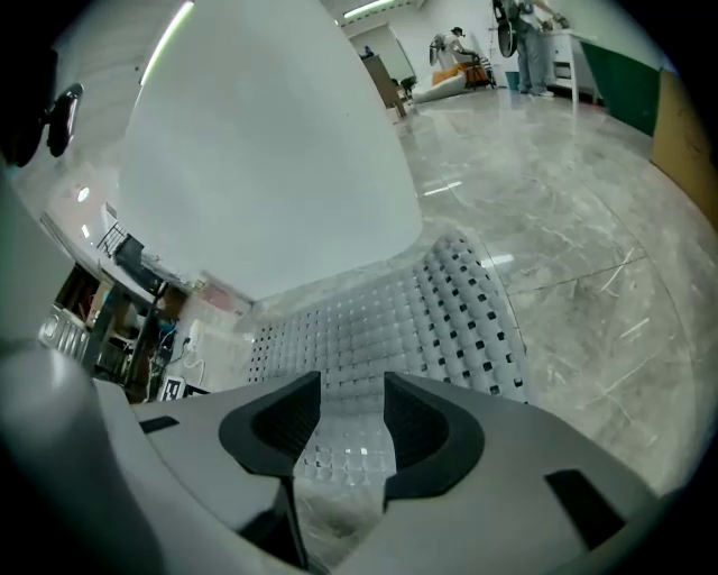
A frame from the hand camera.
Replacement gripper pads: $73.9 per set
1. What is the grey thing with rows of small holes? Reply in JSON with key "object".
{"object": "mat"}
2. Which one's nearer, point (383, 266) or point (408, 304)? Tell me briefly.
Point (408, 304) is closest.
3. What's the distance between the mat @ (381, 315) and point (493, 173)? Use centimetres. Roughly is fine. Tell me briefly.
About 52 cm.
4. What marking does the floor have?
Marble-like veins
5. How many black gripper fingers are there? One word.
Two
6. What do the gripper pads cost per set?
$73.9 per set
7. in the picture how much farther away point (493, 173) is than point (365, 357)
Use centimetres. Roughly is fine. Tell me briefly.
Point (493, 173) is farther by 9 cm.
8. Report the depth value at the mat @ (381, 315). Use centimetres. Roughly is fine. Tell me briefly.
Its depth is about 28 cm.
